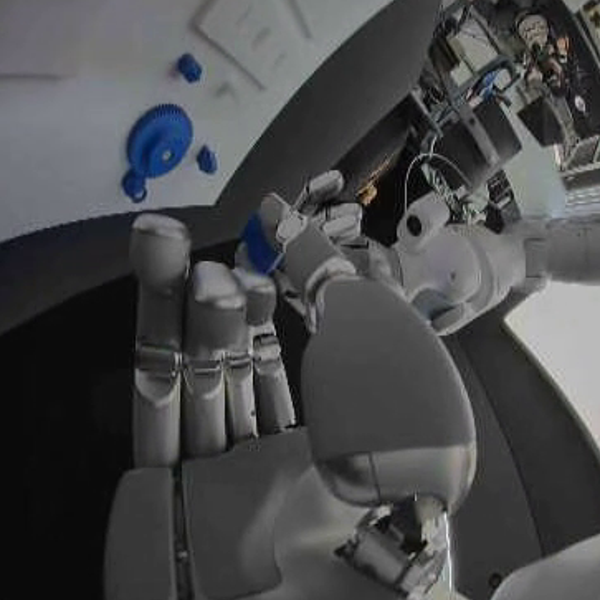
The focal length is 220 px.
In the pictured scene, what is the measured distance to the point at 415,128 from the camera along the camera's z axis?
3.628ft

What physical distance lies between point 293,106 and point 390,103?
391 mm

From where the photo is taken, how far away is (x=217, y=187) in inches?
11.66

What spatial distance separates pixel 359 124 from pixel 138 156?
51.2 centimetres

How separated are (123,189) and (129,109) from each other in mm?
71

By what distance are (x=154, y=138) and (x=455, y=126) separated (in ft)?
4.70

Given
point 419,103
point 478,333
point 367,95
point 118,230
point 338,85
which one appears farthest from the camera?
point 478,333

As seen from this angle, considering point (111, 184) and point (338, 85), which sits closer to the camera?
point (111, 184)

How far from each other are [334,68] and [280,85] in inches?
3.83

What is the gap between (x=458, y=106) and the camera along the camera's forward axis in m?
0.81

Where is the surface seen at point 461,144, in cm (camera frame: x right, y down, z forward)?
(89.6, -68.6, 92.9)

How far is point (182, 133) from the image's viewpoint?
6.08 inches

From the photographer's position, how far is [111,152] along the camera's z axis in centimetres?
12.5

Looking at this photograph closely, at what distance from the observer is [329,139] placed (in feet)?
1.48

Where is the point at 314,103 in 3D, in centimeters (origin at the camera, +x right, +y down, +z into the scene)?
(2.4, -24.0, 29.1)

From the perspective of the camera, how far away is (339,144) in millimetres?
518

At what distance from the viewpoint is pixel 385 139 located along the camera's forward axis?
114.4 cm

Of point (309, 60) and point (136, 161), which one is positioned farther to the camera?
point (309, 60)

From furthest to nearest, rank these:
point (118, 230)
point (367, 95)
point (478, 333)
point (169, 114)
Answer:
1. point (478, 333)
2. point (367, 95)
3. point (118, 230)
4. point (169, 114)

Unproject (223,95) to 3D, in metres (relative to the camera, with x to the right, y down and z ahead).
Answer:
(-0.071, -0.157, 0.171)

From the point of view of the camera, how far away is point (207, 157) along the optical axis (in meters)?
0.21

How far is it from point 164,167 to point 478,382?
2.59 m
